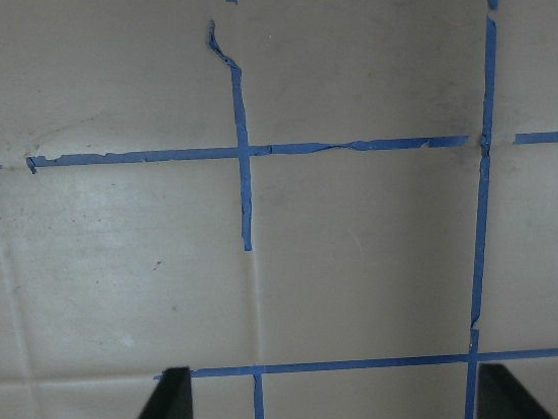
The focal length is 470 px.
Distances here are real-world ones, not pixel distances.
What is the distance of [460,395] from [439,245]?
0.185 metres

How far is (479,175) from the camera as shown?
18.19 inches

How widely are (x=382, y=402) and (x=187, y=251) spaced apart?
0.914 feet

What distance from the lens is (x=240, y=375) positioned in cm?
52.1

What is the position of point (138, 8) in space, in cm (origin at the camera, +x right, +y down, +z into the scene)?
(-12.7, -18.2, 42.7)

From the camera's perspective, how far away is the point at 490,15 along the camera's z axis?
424 mm

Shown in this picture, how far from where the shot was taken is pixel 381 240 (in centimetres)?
48.0

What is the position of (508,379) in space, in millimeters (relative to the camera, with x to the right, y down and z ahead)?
(66, 48, 131)

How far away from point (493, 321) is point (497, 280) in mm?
48

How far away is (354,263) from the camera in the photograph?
487 millimetres

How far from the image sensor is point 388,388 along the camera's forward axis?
1.720 ft

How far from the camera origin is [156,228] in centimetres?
47.9

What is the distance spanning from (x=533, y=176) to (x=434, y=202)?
10.4cm

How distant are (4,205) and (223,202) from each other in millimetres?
216

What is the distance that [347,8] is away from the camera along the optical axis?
0.424 metres

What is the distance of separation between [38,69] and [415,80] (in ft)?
1.159

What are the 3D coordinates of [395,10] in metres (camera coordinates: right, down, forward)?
(0.108, -0.183, 0.424)

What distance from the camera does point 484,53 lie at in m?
0.432
